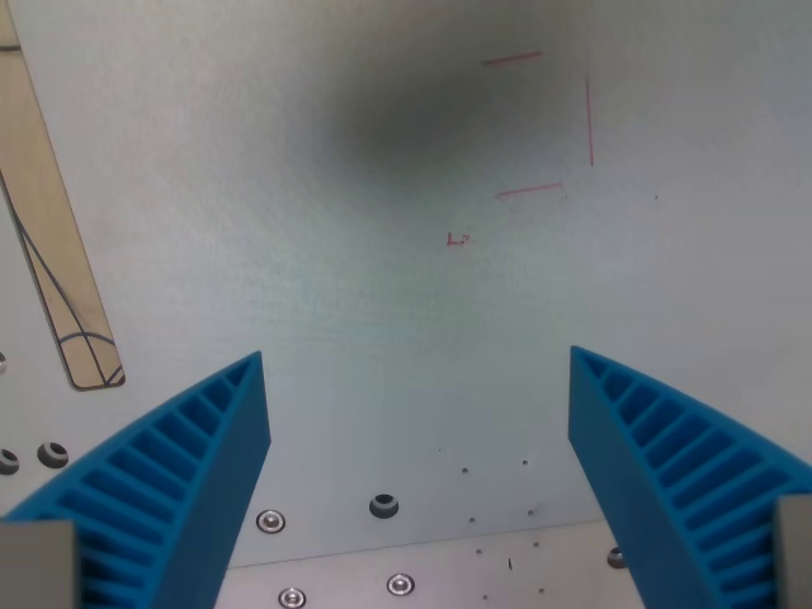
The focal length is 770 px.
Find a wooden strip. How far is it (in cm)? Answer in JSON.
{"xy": [58, 241], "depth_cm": 33.7}
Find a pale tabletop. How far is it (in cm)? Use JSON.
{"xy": [381, 317], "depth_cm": 35.5}
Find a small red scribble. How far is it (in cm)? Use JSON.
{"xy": [458, 237], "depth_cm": 34.0}
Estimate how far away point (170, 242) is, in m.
0.338
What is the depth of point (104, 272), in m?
0.343
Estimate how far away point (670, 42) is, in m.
0.309
